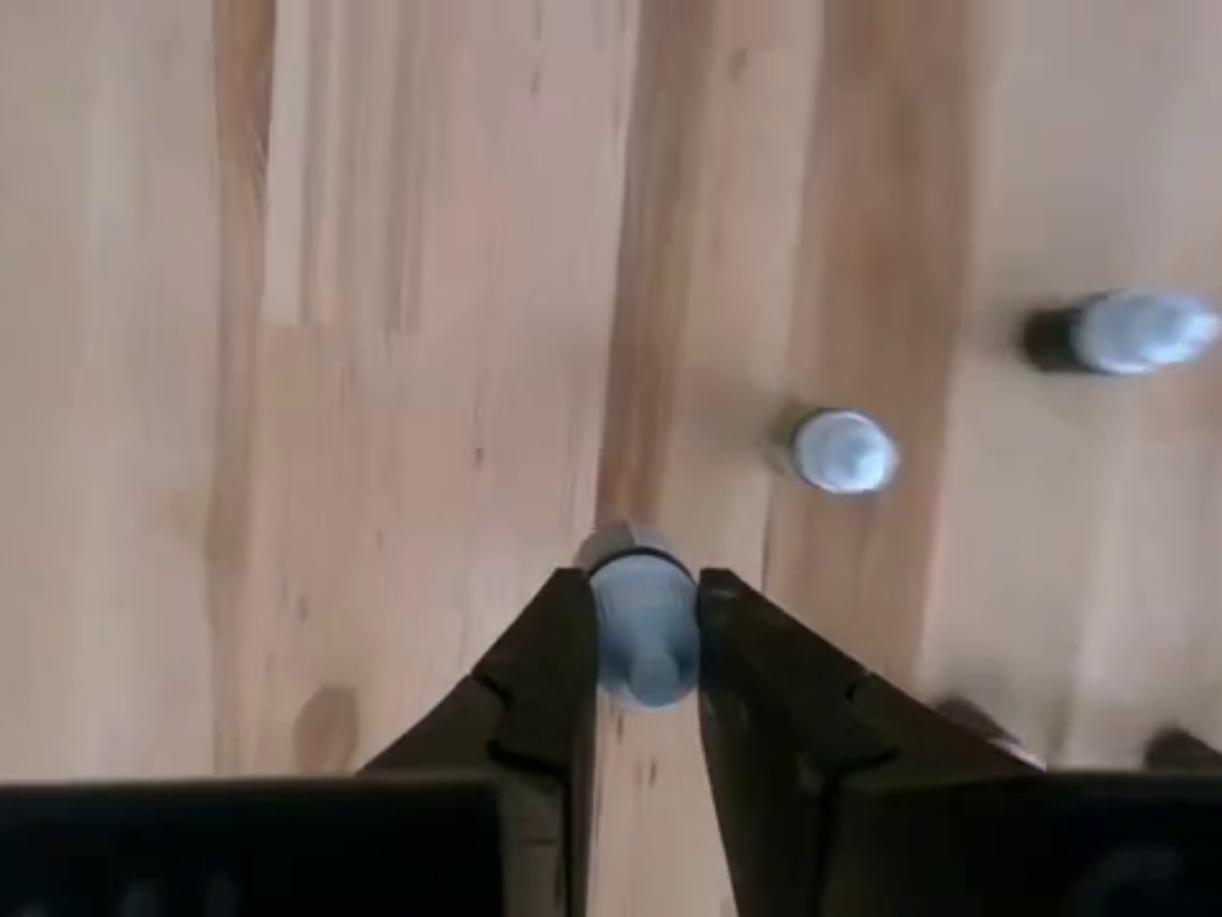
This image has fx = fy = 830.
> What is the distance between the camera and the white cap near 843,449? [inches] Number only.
6.8
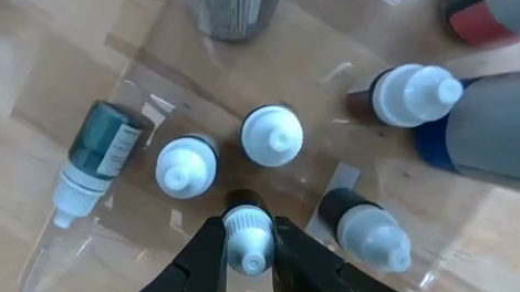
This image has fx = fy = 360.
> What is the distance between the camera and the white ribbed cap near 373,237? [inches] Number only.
3.9
